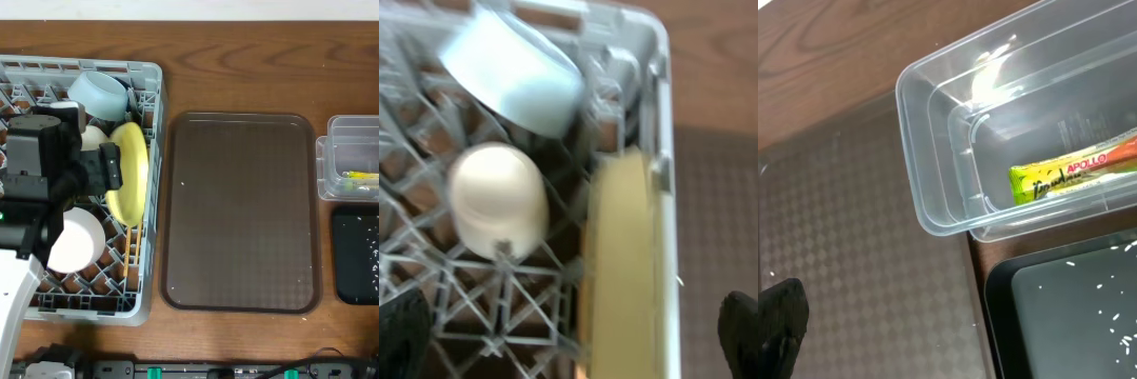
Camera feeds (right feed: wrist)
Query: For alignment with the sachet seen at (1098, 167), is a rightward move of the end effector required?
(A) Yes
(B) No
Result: A
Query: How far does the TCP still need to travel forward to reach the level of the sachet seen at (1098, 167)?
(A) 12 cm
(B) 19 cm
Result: B
